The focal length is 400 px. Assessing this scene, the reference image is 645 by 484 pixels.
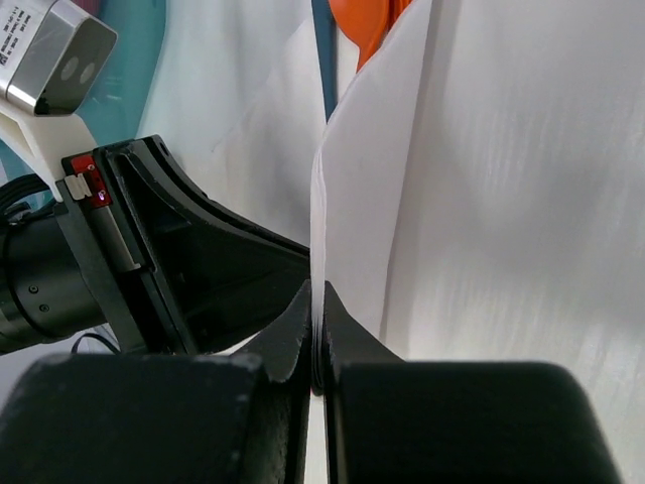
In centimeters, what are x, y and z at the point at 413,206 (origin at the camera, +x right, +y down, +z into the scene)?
(4.1, -1.6, 18.1)

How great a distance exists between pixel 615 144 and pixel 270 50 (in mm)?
179

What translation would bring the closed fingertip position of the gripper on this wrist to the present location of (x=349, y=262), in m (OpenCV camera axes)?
(0.015, -0.008, 0.039)

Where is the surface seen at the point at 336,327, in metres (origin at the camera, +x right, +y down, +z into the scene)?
(0.003, 0.021, 0.098)

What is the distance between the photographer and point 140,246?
158mm

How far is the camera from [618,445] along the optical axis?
5.58 inches

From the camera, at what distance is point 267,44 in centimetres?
22.8

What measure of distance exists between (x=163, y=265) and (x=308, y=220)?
0.093 meters

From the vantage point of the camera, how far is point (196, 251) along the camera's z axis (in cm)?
17.3

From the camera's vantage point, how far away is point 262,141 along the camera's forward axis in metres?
0.249

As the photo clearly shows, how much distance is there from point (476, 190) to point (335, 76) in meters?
0.092

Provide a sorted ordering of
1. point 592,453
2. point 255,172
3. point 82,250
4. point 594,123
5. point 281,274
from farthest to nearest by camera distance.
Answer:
point 255,172
point 281,274
point 82,250
point 594,123
point 592,453

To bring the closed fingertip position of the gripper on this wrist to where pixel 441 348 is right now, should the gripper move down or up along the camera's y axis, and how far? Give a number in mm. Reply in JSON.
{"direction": "down", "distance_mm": 33}

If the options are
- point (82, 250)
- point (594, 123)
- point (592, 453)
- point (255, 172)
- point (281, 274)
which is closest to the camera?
point (592, 453)

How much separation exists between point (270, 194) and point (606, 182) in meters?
0.179

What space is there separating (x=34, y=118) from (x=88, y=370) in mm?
159

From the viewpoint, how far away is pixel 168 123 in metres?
0.333

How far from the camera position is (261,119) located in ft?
0.805

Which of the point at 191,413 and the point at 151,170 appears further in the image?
the point at 151,170

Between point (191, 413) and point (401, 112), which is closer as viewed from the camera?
point (191, 413)

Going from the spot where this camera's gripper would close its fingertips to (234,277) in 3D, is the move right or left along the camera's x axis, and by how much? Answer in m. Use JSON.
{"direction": "left", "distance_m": 0.039}

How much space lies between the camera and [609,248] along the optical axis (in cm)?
13.1

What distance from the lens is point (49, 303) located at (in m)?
0.164

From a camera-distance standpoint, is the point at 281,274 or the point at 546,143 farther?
the point at 281,274

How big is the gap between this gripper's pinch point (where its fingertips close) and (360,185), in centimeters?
5.7

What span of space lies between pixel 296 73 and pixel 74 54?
0.350 ft

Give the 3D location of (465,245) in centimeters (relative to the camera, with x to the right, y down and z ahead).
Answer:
(6.0, 0.2, 16.8)
